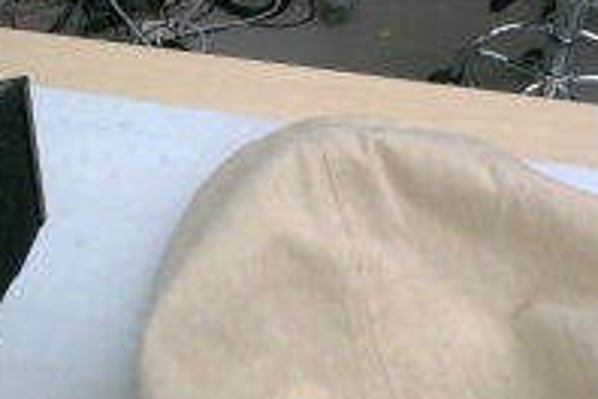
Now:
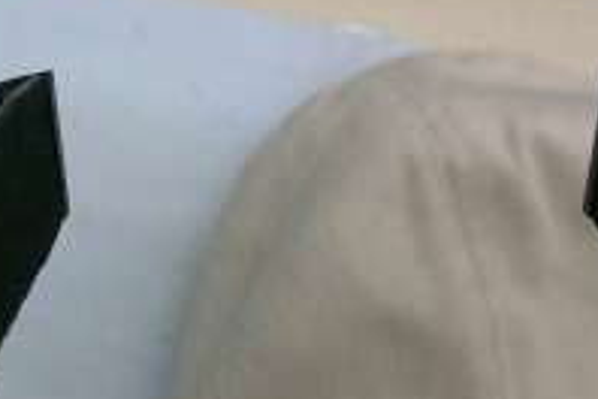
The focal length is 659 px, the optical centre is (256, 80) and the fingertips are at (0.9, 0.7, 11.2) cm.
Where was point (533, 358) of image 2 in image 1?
[386, 284]
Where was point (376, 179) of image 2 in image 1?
[279, 165]
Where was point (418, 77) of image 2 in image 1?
[310, 121]
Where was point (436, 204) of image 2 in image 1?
[317, 179]
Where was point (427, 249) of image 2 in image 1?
[311, 205]
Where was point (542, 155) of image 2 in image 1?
[382, 154]
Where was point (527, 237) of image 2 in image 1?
[377, 205]
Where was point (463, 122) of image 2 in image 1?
[333, 136]
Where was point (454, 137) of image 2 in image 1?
[327, 144]
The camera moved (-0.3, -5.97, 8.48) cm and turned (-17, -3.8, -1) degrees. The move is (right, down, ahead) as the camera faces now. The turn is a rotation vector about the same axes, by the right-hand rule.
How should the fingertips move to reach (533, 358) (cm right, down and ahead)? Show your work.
Match in image 1: (386, 284)
Lens distortion: small
Corrected for the turn = (386, 284) rotated by (17, 3.8, 1) degrees = (423, 86)
Disparity in y = 86 − 358 = -272 px
Pixels from centre = 86 − 80 = 6 px
Depth = (focal length × move down − pixels from centre × move ahead) / disparity = (659 × (-5.97) − 6 × 8.48) / (-272) = (-3934.23 − 50.88) / (-272) = -3985.11 / (-272) = 14.7 cm
Right of the camera = (x − centre x) × depth / focal length = (533 − 256) × 14.7 / 659 = 6.2 cm
Down from the camera = (y − centre y) × depth / focal length = (358 − 80) × 14.7 / 659 = 6.2 cm
Offset = (right, down, depth) − fingertips = (6.2, 6.2, 14.7) − (0.9, 0.7, 11.2) = (5.3, 5.5, 3.5) cm
If I closed now, would that point be between the fingertips? no
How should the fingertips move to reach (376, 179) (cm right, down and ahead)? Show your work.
Match in image 1: (279, 165)
Lens distortion: small
Corrected for the turn = (279, 165) rotated by (17, 3.8, 1) degrees = (324, -31)
Disparity in y = -31 − 179 = -210 px
Pixels from centre = -31 − 80 = -111 px
Depth = (focal length × move down − pixels from centre × move ahead) / disparity = (659 × (-5.97) − (-111) × 8.48) / (-210) = (-3934.23 − (-941.28)) / (-210) = -2992.95 / (-210) = 14.3 cm
Right of the camera = (x − centre x) × depth / focal length = (376 − 256) × 14.3 / 659 = 2.6 cm
Down from the camera = (y − centre y) × depth / focal length = (179 − 80) × 14.3 / 659 = 2.1 cm
Offset = (right, down, depth) − fingertips = (2.6, 2.1, 14.3) − (0.9, 0.7, 11.2) = (1.7, 1.4, 3.1) cm
If I closed now, would that point be between the fingertips? no
